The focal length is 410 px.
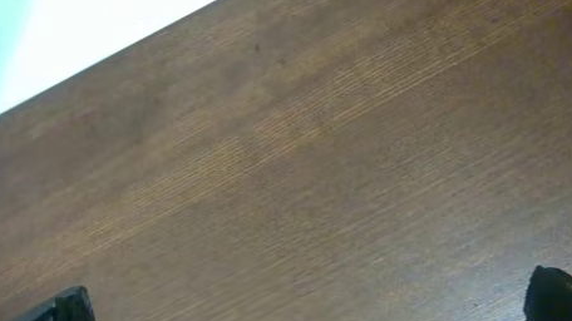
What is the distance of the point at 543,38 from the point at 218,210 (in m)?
0.29

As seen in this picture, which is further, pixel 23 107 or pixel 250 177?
pixel 23 107

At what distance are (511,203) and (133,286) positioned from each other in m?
0.30

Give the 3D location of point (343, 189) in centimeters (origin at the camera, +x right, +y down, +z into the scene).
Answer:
(4.4, 2.3, 31.7)

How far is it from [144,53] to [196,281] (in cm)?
19.7

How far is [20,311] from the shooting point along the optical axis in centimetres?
32.6

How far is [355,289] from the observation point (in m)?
0.30

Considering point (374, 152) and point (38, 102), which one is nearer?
point (374, 152)

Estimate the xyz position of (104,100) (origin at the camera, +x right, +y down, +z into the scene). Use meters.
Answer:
(-0.155, -0.051, 0.348)

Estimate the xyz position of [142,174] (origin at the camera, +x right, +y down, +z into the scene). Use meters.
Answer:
(-0.118, 0.012, 0.334)

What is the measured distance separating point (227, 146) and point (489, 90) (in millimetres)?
213

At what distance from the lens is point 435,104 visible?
32.0 cm

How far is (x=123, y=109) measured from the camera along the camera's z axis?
1.132ft

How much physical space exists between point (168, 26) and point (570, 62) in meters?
0.33

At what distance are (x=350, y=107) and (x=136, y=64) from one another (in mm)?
187

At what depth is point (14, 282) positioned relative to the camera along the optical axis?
1.084ft

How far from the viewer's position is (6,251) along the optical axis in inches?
13.20

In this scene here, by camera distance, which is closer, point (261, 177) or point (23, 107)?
point (261, 177)

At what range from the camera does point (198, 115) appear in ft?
1.11

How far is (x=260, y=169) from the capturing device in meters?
0.33

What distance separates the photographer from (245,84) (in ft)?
1.11
